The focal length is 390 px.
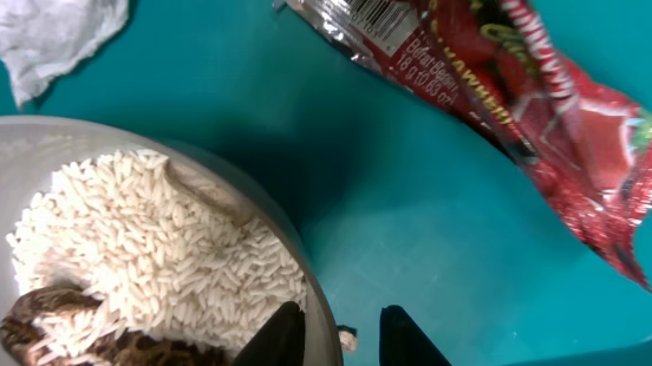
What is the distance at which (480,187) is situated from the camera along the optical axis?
12.4cm

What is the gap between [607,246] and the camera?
0.099 metres

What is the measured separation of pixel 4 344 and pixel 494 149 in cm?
15.6

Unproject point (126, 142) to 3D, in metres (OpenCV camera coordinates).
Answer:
(-0.057, -0.012, 0.113)

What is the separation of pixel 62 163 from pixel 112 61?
34 mm

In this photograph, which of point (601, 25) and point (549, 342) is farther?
point (549, 342)

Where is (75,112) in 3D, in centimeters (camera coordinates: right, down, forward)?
(-7.8, -2.2, 12.2)

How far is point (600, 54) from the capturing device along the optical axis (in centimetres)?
11.3

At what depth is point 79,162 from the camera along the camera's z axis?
11.7 centimetres

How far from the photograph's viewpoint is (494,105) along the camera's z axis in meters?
0.089

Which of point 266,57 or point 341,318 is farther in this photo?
point 341,318

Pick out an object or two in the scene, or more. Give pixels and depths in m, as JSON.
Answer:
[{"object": "red wrapper", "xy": [520, 91], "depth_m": 0.084}]

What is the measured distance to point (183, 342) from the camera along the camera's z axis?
116mm

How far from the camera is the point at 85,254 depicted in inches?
4.58

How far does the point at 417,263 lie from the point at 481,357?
0.047m

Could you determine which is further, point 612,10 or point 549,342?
point 549,342

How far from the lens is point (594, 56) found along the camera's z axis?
11.3 centimetres
